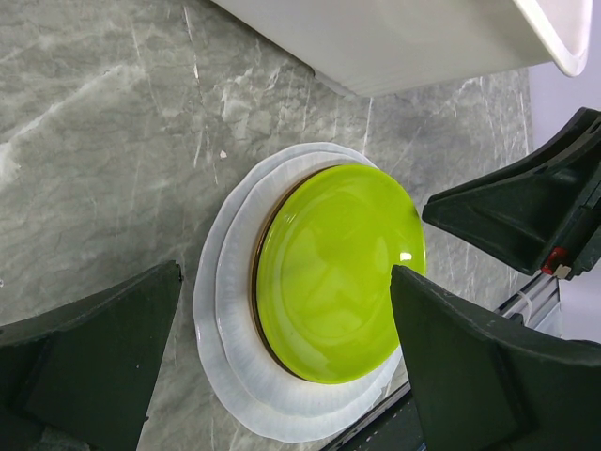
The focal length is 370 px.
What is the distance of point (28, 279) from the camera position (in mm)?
185

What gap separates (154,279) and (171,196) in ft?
0.390

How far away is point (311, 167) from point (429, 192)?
0.729 feet

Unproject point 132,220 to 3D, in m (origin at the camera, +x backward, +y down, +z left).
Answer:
(-0.217, -0.005, 0.098)

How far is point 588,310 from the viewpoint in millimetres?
666

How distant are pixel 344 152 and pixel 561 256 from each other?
15.6 cm

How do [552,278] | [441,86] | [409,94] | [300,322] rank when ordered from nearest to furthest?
[300,322] < [409,94] < [441,86] < [552,278]

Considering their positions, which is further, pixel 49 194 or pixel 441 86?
pixel 441 86

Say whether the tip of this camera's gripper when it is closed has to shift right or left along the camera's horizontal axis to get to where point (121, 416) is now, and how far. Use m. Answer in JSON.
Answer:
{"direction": "left", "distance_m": 0.044}

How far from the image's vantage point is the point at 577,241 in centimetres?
22.4

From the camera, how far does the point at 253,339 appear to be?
216 millimetres

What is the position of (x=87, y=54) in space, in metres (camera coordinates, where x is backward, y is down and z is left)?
(-0.201, -0.096, 0.117)

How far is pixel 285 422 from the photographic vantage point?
232 mm

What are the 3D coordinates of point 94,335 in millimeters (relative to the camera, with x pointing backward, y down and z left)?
(-88, 26, 49)

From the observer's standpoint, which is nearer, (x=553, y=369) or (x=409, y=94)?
(x=553, y=369)

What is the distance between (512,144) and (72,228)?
1.953ft

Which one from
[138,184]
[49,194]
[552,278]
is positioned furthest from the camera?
[552,278]

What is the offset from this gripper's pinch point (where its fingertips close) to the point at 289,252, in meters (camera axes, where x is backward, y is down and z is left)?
(-0.082, -0.002, 0.000)

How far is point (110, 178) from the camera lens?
0.209 metres

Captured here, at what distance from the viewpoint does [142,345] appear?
0.114 m

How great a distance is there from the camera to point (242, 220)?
210 mm

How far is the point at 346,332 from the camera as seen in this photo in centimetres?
26.6

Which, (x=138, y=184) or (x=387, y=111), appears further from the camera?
(x=387, y=111)

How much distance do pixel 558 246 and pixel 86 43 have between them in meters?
0.303

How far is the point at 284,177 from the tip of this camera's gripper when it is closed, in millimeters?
94

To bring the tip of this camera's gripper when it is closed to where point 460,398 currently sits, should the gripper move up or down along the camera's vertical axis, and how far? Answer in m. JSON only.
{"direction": "down", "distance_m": 0.022}

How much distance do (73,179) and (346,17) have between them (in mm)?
176
